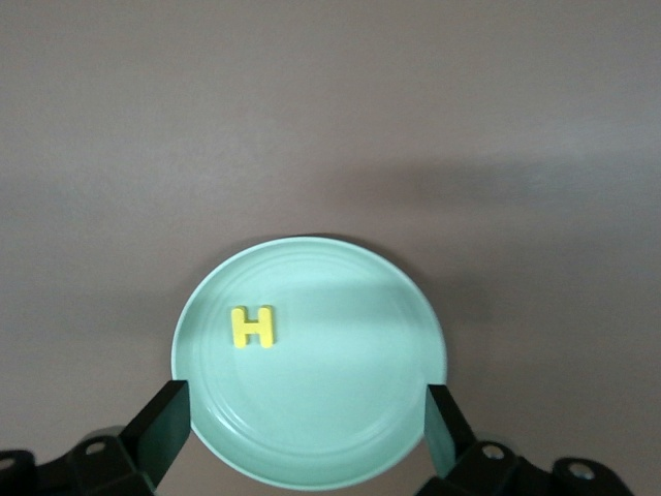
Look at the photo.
depth of the pale mint green round plate at (391, 414)
0.312 metres
If you stretched a string from the pale mint green round plate at (391, 414) straight to the spot at pixel (70, 62), how long would it be?
0.348 metres
What is the Euclidean distance between the spot at pixel (406, 467) and the spot at pixel (498, 102)?
0.295 metres
the depth at the spot at pixel (70, 62)?
0.277 metres
